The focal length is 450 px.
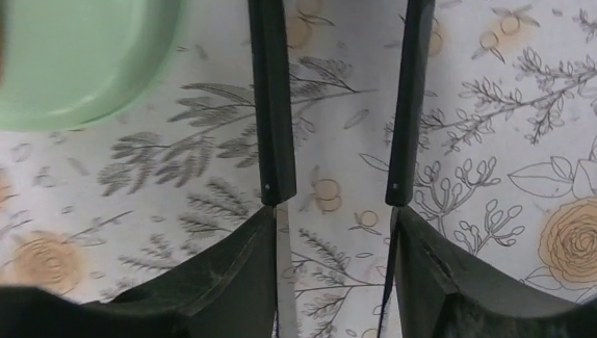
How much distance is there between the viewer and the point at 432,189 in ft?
0.562

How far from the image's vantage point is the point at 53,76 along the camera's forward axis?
149 mm

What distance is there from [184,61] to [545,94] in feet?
0.436

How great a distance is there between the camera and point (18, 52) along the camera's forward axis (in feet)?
0.479

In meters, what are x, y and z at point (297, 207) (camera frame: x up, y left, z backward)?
(-0.015, 0.000, -0.178)

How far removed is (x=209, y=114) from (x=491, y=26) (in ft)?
0.353

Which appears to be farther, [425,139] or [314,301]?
[314,301]

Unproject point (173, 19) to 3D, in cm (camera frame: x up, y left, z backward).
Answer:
(5.2, 4.3, -15.8)

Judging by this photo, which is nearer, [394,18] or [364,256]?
[394,18]

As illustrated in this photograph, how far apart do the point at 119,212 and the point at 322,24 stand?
0.356 feet

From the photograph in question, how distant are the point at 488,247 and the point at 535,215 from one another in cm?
2.2

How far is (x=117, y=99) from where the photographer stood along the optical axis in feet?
0.522

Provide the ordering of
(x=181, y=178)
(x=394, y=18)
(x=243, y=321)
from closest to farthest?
(x=243, y=321), (x=394, y=18), (x=181, y=178)

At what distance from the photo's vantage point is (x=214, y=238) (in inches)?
7.29

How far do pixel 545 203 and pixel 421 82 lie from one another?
7.1cm

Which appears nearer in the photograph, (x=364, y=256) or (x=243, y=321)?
(x=243, y=321)

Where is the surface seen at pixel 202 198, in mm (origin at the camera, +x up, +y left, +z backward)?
(-11, 37, -181)

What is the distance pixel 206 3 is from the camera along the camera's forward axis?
0.161 meters

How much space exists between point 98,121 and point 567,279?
19.5 cm

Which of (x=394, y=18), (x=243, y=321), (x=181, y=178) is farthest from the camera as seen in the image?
(x=181, y=178)

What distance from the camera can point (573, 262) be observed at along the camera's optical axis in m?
0.174

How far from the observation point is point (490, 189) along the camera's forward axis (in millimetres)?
169

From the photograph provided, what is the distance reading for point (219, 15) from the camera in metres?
0.161
